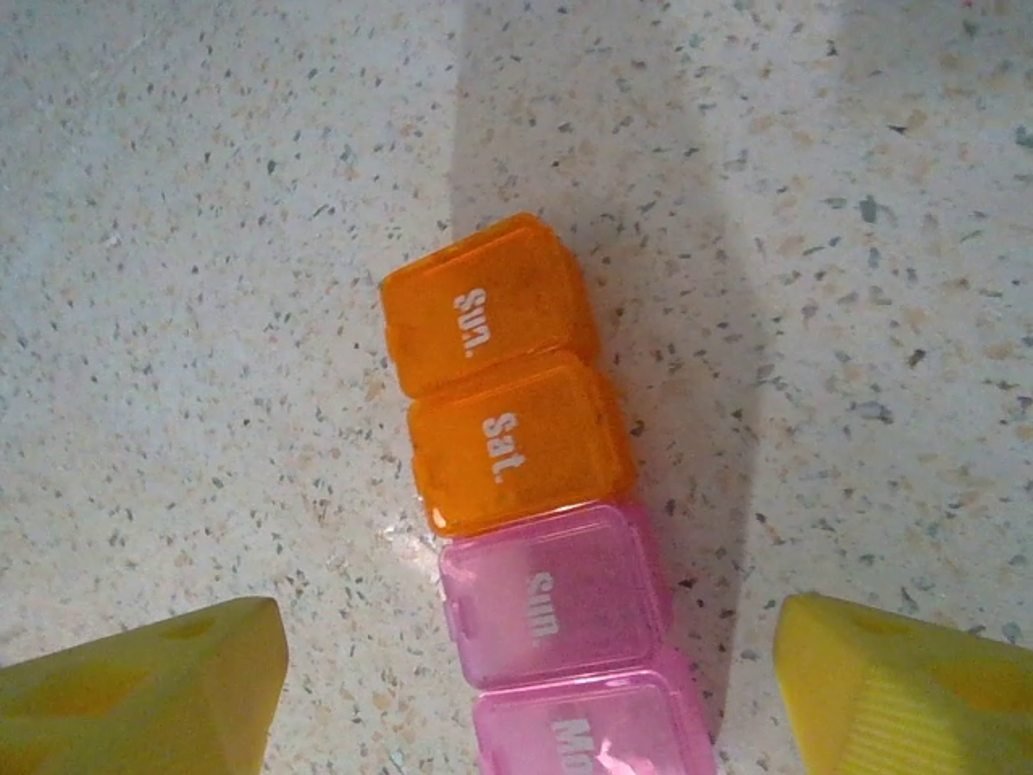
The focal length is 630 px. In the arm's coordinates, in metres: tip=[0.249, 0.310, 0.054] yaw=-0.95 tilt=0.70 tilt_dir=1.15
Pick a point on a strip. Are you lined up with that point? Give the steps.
Strip: at (531, 501)
Going straight down, the gripper lands at: (577, 601)
Offset right in the image ≈ -0.007 m
Offset up in the image ≈ 0.017 m
Image right, in the arm's axes = (cos(yaw), sin(yaw)) = (cos(-0.95), sin(-0.95)) = (0.582, -0.813)
Image up, in the arm's axes = (-sin(yaw), cos(yaw)) = (0.813, 0.582)
Move = offset right × image right + offset up × image up = -0.007 × (0.582, -0.813) + 0.017 × (0.813, 0.582) = (0.010, 0.016) m
New position = tip + move = (0.249, 0.310) + (0.010, 0.016) = (0.259, 0.326) m
Distance to move = √(0.010² + 0.016²) = 0.019 m
Lined up (within 0.02 m)? 0.019 < 0.02, so yes
